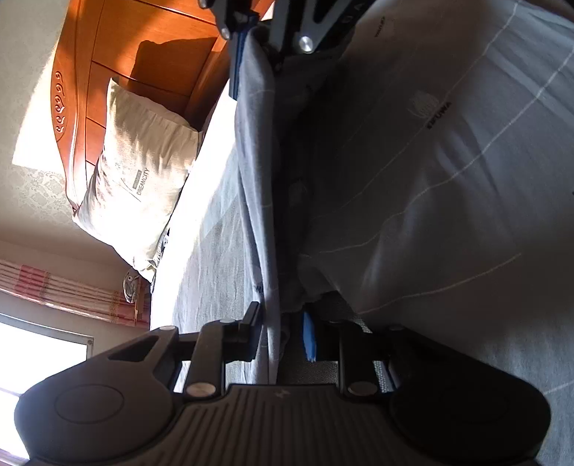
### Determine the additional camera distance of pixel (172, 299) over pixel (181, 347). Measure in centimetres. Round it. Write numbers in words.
fifty-four centimetres

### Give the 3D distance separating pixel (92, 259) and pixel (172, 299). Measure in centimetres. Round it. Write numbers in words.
two hundred three centimetres

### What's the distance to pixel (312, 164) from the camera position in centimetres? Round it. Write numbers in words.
twenty centimetres

